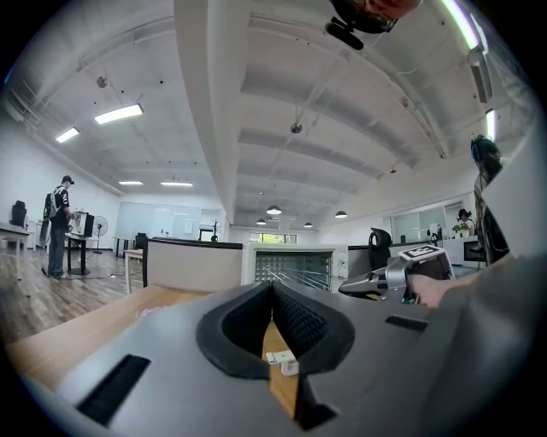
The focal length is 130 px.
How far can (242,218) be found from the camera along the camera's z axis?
6.195m

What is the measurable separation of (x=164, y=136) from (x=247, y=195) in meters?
3.817

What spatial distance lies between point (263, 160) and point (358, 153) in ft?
9.817

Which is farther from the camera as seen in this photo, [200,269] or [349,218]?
[349,218]

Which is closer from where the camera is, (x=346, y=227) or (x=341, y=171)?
(x=341, y=171)

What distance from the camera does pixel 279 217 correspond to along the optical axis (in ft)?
20.733

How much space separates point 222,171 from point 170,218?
12.678 feet

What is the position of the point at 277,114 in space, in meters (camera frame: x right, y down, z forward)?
(0.169, -2.275, 2.340)

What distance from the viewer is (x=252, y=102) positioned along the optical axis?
2.048m

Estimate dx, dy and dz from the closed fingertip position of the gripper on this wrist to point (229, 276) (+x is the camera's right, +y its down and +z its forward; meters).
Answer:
(-0.215, 0.241, 0.512)

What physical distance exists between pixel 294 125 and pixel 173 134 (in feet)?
10.303

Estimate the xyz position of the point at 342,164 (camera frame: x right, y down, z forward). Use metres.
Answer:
(2.374, -1.810, 3.701)

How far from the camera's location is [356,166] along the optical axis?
151.05 inches

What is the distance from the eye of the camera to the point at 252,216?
627.7 cm

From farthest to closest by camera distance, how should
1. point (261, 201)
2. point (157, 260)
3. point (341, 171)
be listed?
point (261, 201) → point (341, 171) → point (157, 260)

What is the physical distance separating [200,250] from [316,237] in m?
6.475

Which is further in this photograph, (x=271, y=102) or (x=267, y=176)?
(x=267, y=176)

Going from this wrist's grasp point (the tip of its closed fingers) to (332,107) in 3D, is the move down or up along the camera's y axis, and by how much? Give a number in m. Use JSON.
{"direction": "up", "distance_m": 2.332}

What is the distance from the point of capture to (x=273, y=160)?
3.934 meters

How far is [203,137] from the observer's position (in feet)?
4.025

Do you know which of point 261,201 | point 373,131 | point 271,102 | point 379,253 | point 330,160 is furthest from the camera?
point 261,201

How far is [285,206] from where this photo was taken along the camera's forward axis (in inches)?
244.15

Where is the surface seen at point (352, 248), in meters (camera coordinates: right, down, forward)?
(0.617, 0.218, 0.852)

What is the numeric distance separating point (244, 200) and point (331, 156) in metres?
4.045

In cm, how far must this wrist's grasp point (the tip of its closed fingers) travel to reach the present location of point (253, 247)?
29.2

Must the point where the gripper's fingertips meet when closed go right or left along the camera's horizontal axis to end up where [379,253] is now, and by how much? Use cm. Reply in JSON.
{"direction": "right", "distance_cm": 80.5}

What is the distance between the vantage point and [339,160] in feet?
12.065
